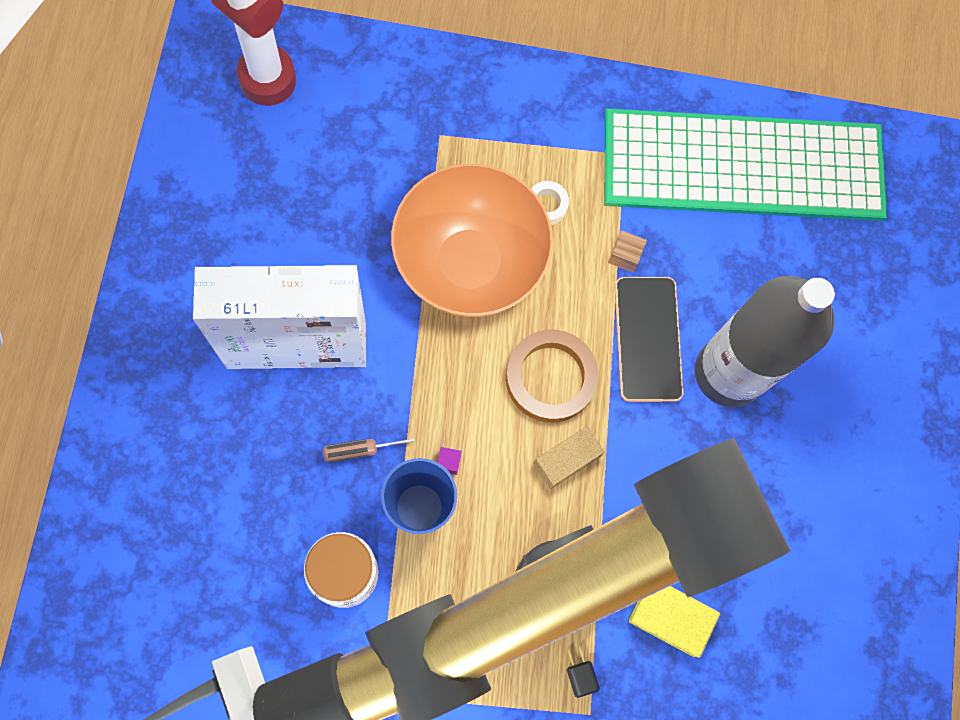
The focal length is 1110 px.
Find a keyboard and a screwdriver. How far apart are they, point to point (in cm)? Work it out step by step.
Keyboard: pixel (744, 165), depth ≈ 140.5 cm
Screwdriver: pixel (354, 449), depth ≈ 128.5 cm
Gap in the image plane ≈ 59.3 cm
Depth gap = 140.5 − 128.5 = 12.0 cm
Distance = √(gap in the image plane² + depth gap²) = √(59.3² + 12.0²) = 60.5 cm
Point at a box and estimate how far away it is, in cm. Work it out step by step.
Pixel: (568, 457)
Edges: (541, 475), (596, 439)
Span in pixels = √((596 − 541)² + (475 − 439)²) = 66 px
Physical span ≈ 7.7 cm
Depth = focal length × physical span / span in pixels = 1110 × 7.7 / 66 = 129.5 cm
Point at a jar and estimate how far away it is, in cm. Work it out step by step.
Pixel: (341, 570)
Edges: (315, 544), (367, 596)
Span in pixels = √((367 − 315)² + (596 − 544)²) = 74 px
Physical span ≈ 7.9 cm
Depth = focal length × physical span / span in pixels = 1110 × 7.9 / 74 = 118.5 cm
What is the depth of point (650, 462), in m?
1.321
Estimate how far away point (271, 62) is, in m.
1.344
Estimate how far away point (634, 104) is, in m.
1.439
